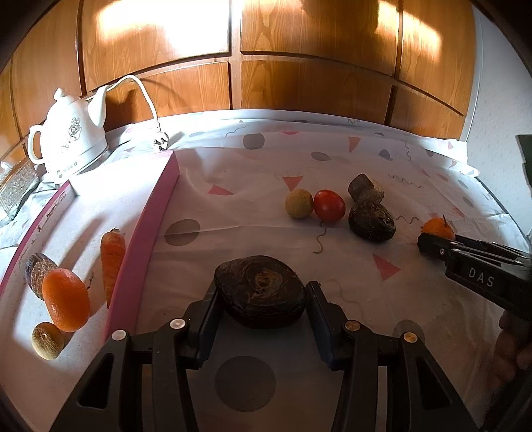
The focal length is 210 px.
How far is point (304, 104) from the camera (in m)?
0.382
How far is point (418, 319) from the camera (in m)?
0.104
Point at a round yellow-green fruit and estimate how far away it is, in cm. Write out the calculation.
Position in the image: (298, 203)
Edge pixels: (299, 188), (299, 218)
Apparent span = 218 - 188 = 30 px
True span ≈ 2.5 cm
Depth = focal length × true span / apparent span = 210 × 2.5 / 30 = 17.5 cm
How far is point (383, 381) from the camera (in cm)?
7.7
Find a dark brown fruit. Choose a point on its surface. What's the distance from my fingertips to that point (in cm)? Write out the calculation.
Where the fingertips would meet: at (263, 284), depth ≈ 13.1 cm
Dark brown fruit: at (263, 294), depth ≈ 9.2 cm
Ahead = object depth - fingertip depth = 9.2 - 13.1 = -3.9 cm
Right of the fingertips ≈ 0.0 cm
Down from the fingertips ≈ -0.6 cm
Distance = √(ahead² + right² + down²) = √((-3.9)² + 0.0² + (-0.6)²) = 3.9 cm
